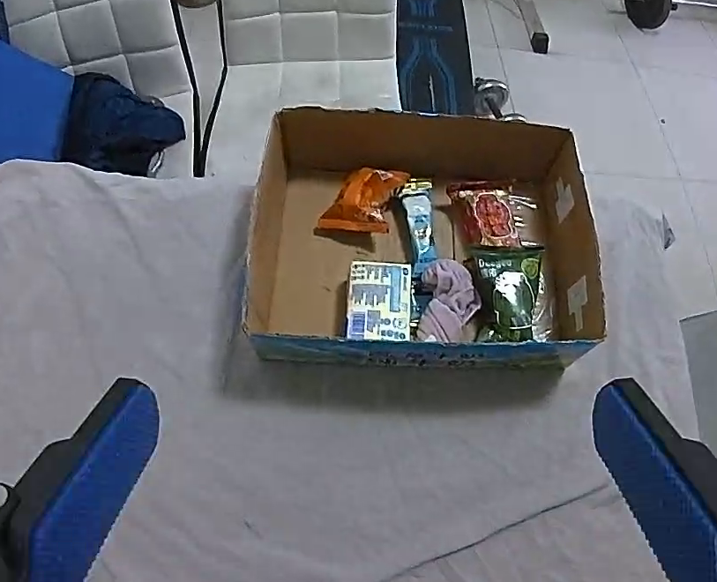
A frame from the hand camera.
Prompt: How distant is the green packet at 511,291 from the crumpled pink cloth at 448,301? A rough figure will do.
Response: 6 cm.

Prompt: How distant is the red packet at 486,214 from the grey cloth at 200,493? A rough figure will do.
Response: 42 cm.

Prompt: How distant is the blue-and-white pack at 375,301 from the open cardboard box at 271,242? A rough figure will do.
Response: 13 cm.

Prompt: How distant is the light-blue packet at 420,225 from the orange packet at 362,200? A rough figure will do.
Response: 7 cm.

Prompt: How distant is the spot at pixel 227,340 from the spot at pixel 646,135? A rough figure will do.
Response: 167 cm.

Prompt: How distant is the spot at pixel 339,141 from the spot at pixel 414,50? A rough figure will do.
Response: 112 cm.

